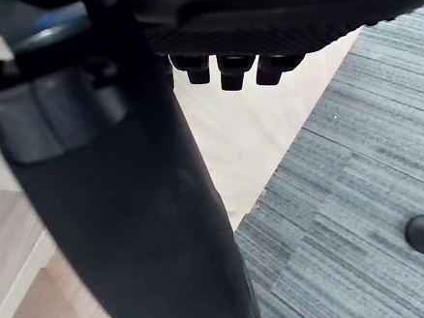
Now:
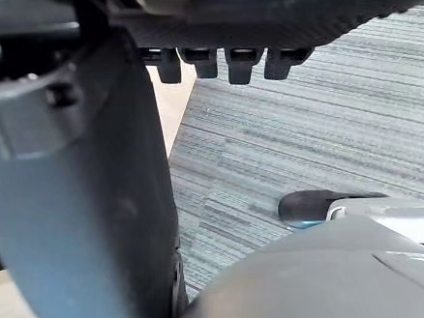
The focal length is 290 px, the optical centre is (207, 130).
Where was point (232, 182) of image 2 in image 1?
[352, 202]
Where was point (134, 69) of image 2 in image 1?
on the gripper
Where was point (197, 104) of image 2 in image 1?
[323, 110]
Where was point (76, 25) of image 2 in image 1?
moved
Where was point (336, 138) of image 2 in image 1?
out of view
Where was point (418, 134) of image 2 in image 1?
out of view
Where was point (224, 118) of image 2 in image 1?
[353, 130]
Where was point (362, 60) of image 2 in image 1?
out of view
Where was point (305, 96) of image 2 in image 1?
out of view
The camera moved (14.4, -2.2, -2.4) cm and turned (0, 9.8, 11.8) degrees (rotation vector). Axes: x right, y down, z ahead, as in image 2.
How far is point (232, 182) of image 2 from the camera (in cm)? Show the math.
Same point in image 1: (352, 202)
Lens distortion: small
With the camera's turn undone = (352, 202) rotated by (0, -9.8, -11.8) degrees = (305, 173)
Parallax in x = 305 - 232 = 73 px
Pixels from centre = 305 - 207 = 98 px
Depth = (focal length · move right - pixels from centre · move ahead) / parallax = (290 · 14.4 - 98 · (-2.4)) / 73 = (4176 - (-235.2)) / 73 = 4411.2 / 73 = 60.4 cm
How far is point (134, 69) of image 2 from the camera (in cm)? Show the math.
Same point in image 1: it moves with the camera, so can't triangulate
Estimated depth ≈ 5.3 cm
